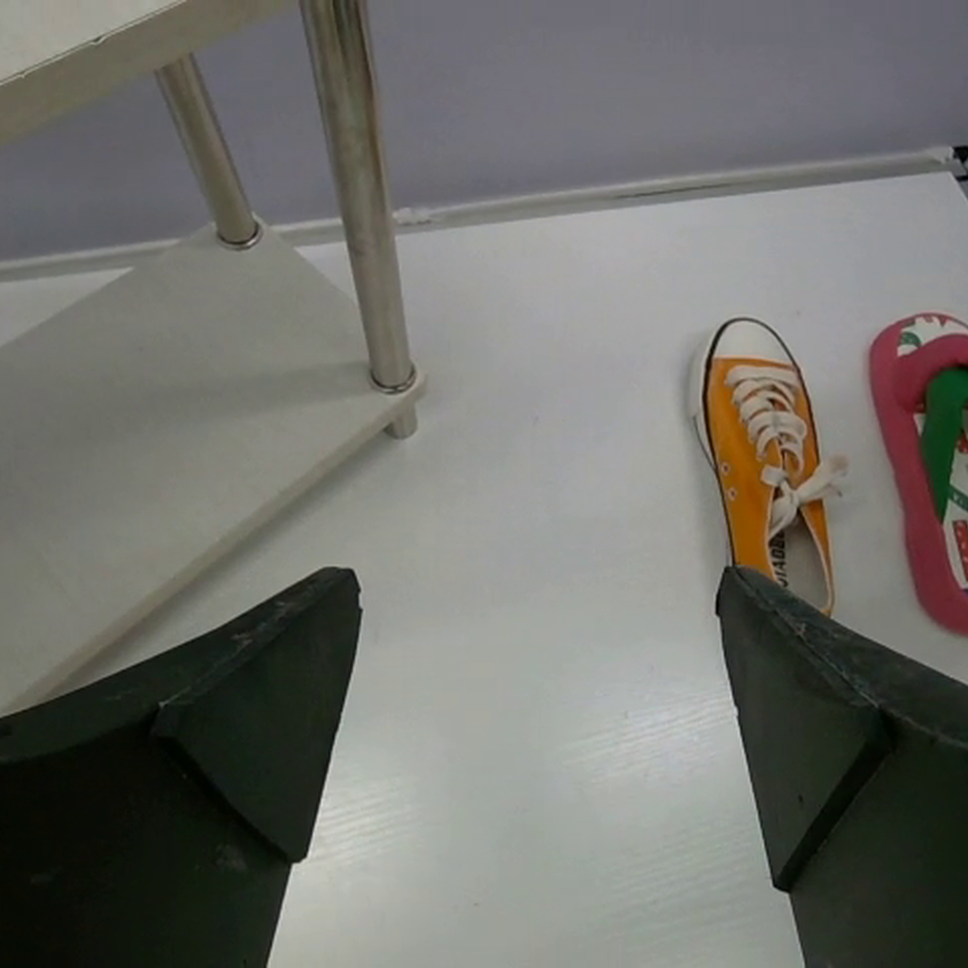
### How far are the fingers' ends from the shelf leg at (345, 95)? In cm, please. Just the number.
25.3

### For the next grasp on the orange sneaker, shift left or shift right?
right

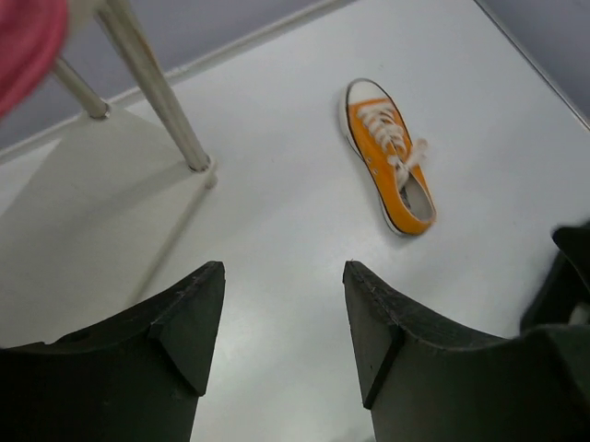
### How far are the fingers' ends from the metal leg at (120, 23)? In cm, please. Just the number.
20.3

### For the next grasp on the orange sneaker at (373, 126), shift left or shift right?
right

